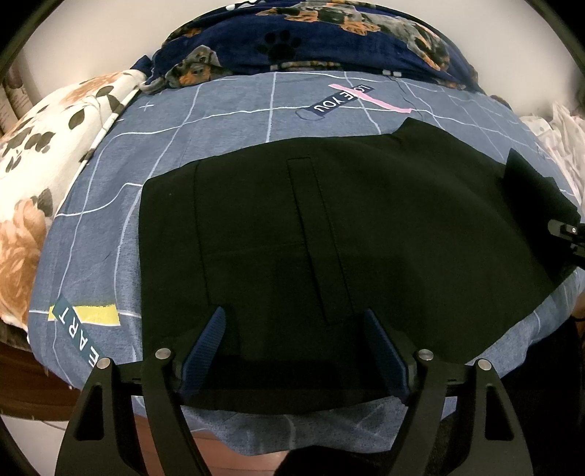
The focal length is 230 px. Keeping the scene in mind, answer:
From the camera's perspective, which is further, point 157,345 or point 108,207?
point 108,207

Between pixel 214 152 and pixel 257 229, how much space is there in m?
0.131

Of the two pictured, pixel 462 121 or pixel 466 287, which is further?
pixel 462 121

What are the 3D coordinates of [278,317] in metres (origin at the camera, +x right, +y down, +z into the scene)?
(-0.008, 0.038, 0.118)

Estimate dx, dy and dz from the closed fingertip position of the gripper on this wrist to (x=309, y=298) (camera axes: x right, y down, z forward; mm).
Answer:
(9, -7, -8)

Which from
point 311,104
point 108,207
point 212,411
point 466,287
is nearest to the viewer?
point 212,411

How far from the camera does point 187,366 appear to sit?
6.6cm

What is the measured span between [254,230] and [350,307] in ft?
0.232

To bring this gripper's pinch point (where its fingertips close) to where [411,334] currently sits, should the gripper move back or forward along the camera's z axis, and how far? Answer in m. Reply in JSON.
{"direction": "back", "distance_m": 0.020}

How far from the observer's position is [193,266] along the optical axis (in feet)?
0.403

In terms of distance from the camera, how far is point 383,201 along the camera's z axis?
5.57 inches

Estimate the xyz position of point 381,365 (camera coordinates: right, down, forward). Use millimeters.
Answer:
(38, 51, 83)

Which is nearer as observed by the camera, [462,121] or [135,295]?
[135,295]

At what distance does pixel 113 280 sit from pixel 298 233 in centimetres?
16.2

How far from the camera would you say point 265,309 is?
0.119 metres

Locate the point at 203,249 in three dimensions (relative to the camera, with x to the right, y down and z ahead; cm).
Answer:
(-5.4, 0.1, 12.7)

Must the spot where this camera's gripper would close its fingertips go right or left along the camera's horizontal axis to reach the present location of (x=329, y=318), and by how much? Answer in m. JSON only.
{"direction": "right", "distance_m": 0.020}

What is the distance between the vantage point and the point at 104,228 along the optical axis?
17.0cm

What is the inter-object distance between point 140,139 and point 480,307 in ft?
1.347

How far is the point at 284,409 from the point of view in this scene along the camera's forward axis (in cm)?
9.6

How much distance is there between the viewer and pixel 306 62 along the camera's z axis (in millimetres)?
302

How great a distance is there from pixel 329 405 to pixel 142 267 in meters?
0.138

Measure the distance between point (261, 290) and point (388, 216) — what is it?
93mm

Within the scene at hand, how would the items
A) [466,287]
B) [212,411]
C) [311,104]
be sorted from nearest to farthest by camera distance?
[212,411] → [466,287] → [311,104]

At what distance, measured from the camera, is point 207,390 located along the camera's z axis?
0.098 meters

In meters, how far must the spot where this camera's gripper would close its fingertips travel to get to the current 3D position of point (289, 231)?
0.044

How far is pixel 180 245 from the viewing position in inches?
4.96
